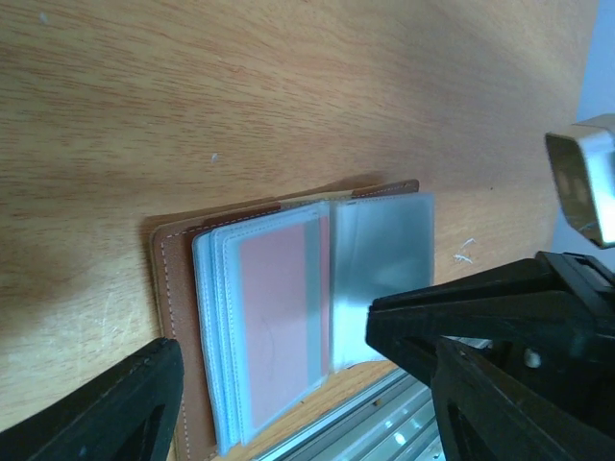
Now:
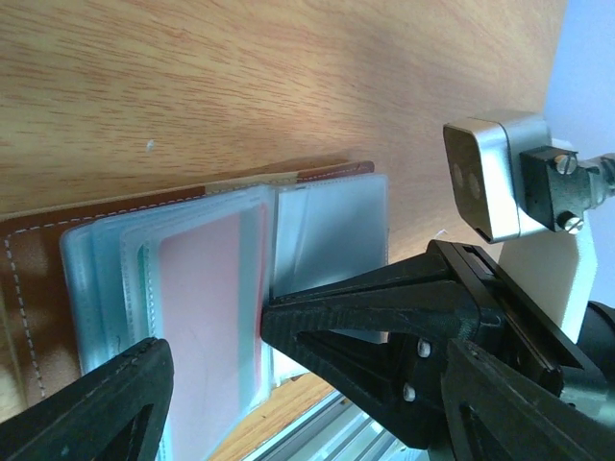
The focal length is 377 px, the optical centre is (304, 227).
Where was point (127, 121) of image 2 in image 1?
[198, 138]
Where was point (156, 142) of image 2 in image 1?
[218, 155]
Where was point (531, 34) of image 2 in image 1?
[557, 50]
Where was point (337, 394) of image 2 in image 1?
[374, 392]
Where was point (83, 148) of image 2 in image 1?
[166, 159]
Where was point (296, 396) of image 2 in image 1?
[332, 386]
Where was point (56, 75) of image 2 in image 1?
[151, 105]
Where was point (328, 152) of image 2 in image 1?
[358, 163]
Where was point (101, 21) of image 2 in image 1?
[182, 64]
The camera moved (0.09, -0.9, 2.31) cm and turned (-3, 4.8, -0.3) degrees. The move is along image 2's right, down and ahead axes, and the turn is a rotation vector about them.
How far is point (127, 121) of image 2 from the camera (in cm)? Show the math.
In image 1: (198, 138)
Lens distortion: small
Without the rotation = (198, 138) rotated by (3, -4.8, 0.3) degrees = (162, 113)
Parallax in x = 162 − 127 = 35 px
Pixels from centre = 162 − 304 = -142 px
Depth = (focal length × move right − pixels from centre × move ahead) / parallax = (377 × 0.09 − (-142) × 2.31) / 35 = (33.93 − (-328.02)) / 35 = 361.95 / 35 = 10.3 cm
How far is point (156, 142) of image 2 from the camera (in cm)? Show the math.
In image 1: (218, 155)
Lens distortion: small
Without the rotation = (218, 155) rotated by (3, -4.8, 0.3) degrees = (183, 132)
Parallax in x = 183 − 156 = 27 px
Pixels from centre = 183 − 304 = -121 px
Depth = (focal length × move right − pixels from centre × move ahead) / parallax = (377 × 0.09 − (-121) × 2.31) / 27 = (33.93 − (-279.51)) / 27 = 313.44 / 27 = 11.6 cm
